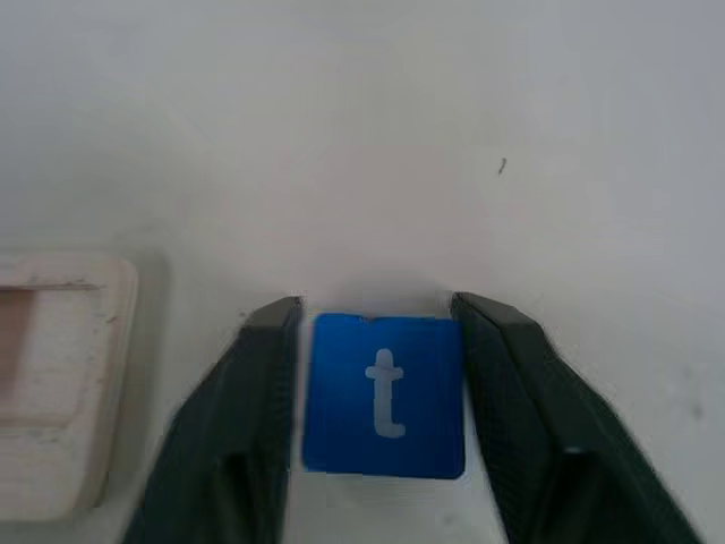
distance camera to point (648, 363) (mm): 109
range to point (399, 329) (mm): 101
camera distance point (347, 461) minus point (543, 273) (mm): -26
